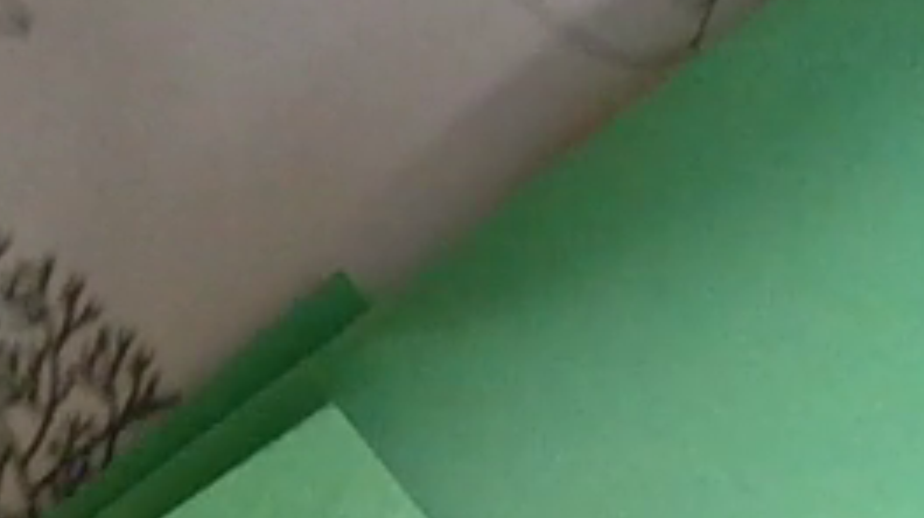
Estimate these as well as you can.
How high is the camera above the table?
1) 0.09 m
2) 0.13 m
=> 1) 0.09 m
